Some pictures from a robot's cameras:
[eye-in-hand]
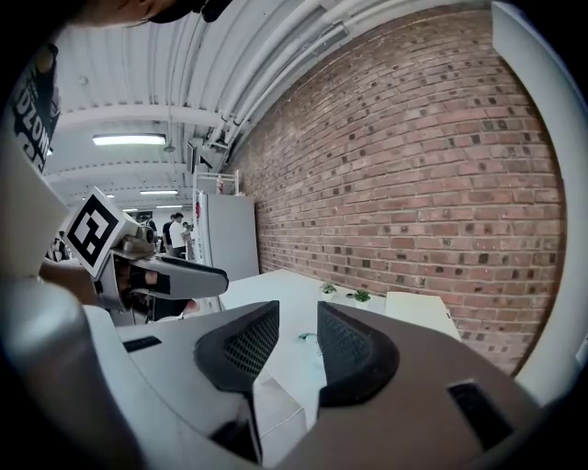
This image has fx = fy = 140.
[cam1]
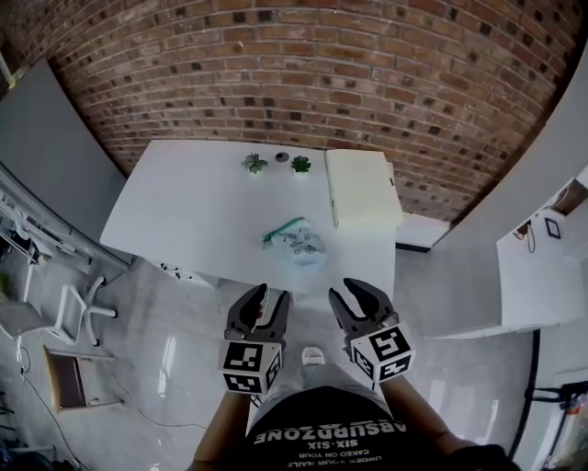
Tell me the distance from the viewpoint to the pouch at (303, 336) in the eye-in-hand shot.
I'd estimate 429 mm.
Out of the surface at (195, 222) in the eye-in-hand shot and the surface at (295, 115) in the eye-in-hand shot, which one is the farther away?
That's the surface at (195, 222) in the eye-in-hand shot.
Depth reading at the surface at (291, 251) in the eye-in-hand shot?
Around 1191 mm.
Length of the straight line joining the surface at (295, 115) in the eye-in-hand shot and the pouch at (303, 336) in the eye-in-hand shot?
That's roughly 1540 mm.
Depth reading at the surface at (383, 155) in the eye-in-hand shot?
Somewhere near 568 mm.
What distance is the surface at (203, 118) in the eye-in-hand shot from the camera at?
About 1312 mm.
